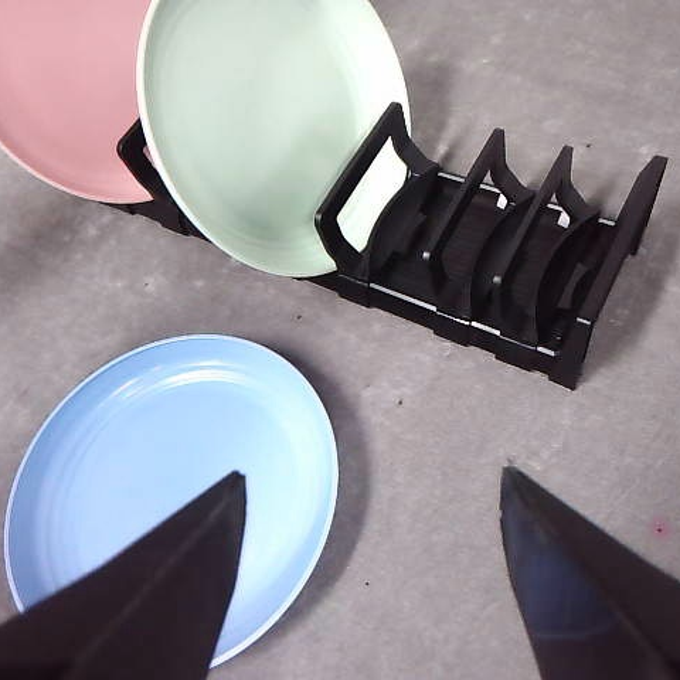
Looking at the gripper, is the blue plate seen at (x=176, y=469) off to its left or its right?
=> Left.
Is the arm lined up on the rack seen at (x=472, y=255), give or take 4 centimeters?
=> No.
how far till the fingertips are even with the rack seen at (x=472, y=255)
=> 30.1 centimeters.
Q: lateral offset of the pink plate seen at (x=34, y=85) from the end effector's fingertips.
=> Left: 23.1 centimeters.
How far would my fingertips travel in a straight line to get to the green plate seen at (x=267, y=128)?
=> 33.3 centimeters.
Moving forward 60 centimeters along where it's aimed, does the hand stay short of the pink plate seen at (x=34, y=85)?
=> No.
Up-down offset from the TCP line to the pink plate seen at (x=34, y=85), per the wrist camera?
=> Up: 7.4 centimeters.
